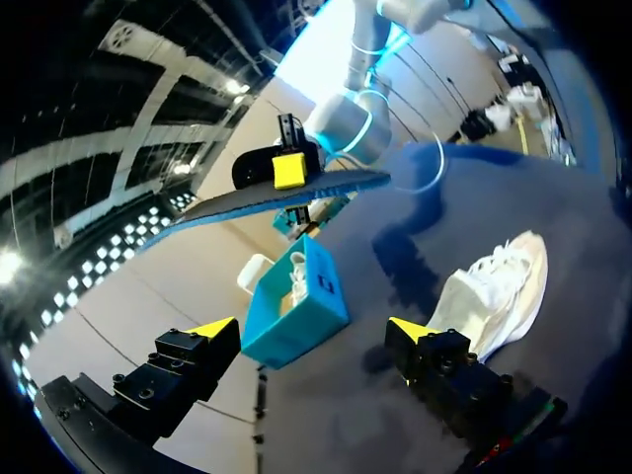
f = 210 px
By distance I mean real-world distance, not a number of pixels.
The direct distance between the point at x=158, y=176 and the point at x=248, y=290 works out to 5.4 meters.
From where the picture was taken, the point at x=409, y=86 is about 1.5 meters away.
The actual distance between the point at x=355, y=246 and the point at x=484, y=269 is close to 0.5 meters.
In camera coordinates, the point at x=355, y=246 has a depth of 0.7 meters.
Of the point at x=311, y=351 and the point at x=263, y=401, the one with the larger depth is the point at x=263, y=401.
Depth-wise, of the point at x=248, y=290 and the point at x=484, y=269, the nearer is the point at x=484, y=269.
